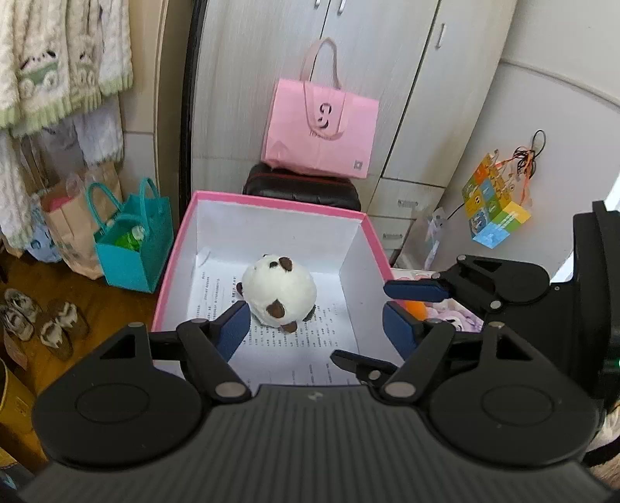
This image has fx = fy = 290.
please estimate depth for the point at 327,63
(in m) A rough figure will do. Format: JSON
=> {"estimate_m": 0.77}
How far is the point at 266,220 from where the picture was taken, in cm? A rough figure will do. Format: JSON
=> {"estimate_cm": 34}
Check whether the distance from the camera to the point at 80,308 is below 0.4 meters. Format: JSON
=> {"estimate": false}
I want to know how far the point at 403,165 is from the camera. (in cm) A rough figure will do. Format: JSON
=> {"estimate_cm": 107}
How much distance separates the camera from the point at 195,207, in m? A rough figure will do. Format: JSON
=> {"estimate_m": 0.30}
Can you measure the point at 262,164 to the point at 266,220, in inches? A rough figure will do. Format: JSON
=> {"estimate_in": 24}
